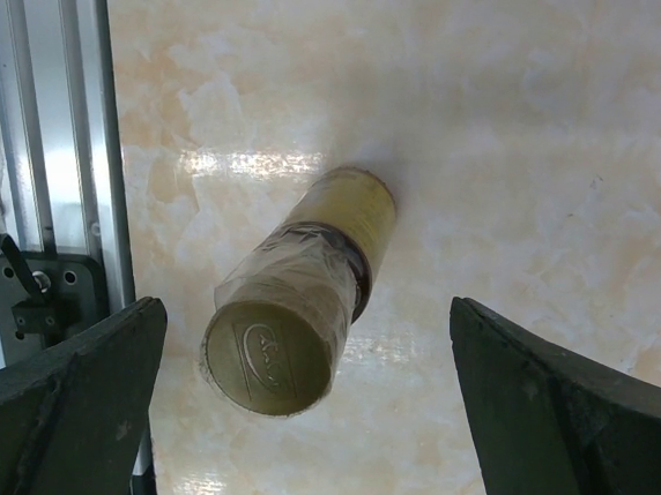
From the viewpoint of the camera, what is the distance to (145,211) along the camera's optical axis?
10.51 inches

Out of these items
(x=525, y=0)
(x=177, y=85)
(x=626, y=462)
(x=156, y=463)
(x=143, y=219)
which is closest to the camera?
(x=626, y=462)

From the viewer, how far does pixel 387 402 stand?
276 millimetres

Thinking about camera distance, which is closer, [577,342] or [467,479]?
[577,342]

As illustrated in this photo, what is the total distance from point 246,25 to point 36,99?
0.122 metres

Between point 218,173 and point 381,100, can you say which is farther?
point 218,173

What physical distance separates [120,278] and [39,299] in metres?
0.051

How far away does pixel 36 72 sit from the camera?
9.90 inches

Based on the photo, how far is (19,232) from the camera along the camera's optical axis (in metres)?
0.279

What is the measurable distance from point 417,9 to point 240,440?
9.93 inches

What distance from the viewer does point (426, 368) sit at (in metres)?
0.266

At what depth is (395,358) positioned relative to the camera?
0.267m

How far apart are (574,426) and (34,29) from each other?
0.288m

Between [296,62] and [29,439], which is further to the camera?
[296,62]

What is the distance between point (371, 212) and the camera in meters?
0.196

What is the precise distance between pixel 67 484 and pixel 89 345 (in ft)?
0.086

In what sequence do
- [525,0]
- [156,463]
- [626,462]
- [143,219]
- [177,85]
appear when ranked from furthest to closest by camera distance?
[156,463] > [143,219] > [177,85] > [525,0] > [626,462]

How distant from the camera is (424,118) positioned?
0.758 ft

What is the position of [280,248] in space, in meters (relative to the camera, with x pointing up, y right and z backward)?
(0.000, -0.014, -0.136)

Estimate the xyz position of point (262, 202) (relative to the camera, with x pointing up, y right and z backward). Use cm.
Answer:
(2.3, -3.5, -25.5)

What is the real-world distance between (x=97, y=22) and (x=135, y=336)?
193mm

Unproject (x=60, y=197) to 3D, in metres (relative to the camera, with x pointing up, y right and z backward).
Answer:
(0.028, -0.151, -0.271)

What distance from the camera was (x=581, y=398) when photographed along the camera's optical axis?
82mm
